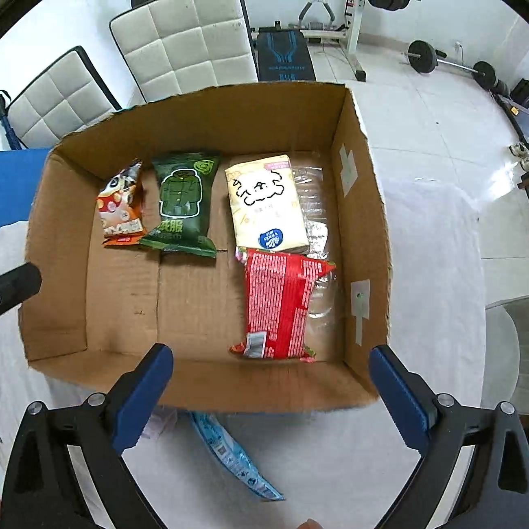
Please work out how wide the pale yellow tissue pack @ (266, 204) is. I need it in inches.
about 2.2 inches
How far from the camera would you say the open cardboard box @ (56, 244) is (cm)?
about 19.6 centimetres
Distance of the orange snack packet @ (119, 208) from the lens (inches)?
about 8.2 inches
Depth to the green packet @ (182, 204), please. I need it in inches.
about 8.2 inches
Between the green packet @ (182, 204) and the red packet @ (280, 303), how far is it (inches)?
about 4.8 inches
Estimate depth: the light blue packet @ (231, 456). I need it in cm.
about 19.9 centimetres
